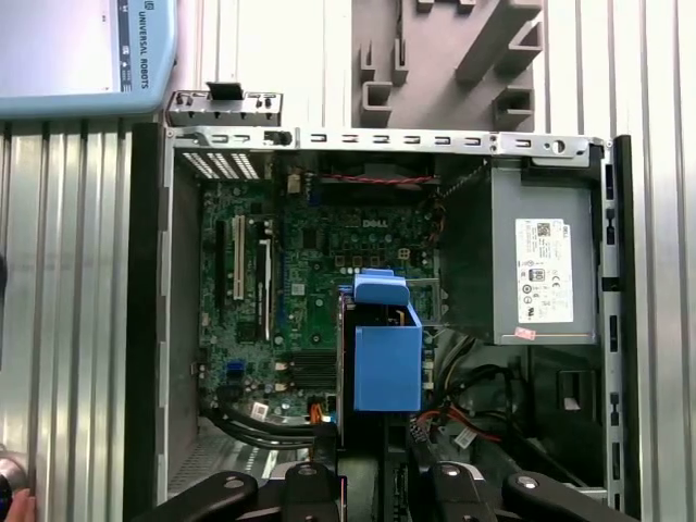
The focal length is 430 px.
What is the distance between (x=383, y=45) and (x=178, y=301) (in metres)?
0.351

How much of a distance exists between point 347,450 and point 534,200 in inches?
10.28

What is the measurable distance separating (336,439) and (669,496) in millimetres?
542

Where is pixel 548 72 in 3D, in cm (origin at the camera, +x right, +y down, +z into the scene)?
(23.3, -22.5, 49.6)

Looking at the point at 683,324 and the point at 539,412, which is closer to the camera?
the point at 539,412

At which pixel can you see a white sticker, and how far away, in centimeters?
(544,273), 32.1 centimeters

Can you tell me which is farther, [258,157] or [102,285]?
[102,285]

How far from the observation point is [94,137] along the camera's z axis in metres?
0.461

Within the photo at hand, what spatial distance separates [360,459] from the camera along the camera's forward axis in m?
0.131

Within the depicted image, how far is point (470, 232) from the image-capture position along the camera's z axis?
36.7 centimetres

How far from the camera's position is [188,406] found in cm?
41.5

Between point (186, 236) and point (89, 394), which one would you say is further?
point (89, 394)

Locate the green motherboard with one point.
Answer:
(295, 283)

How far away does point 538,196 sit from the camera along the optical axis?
1.063ft

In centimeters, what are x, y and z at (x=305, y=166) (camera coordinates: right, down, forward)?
(-3.3, -7.7, 33.3)

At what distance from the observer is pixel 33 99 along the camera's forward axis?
0.432 metres

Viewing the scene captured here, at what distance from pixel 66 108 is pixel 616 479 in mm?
590

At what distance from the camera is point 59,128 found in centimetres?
45.9

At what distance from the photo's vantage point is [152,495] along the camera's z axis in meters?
0.282

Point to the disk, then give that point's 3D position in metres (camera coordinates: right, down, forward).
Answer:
(386,348), at (0.011, 0.024, 0.124)
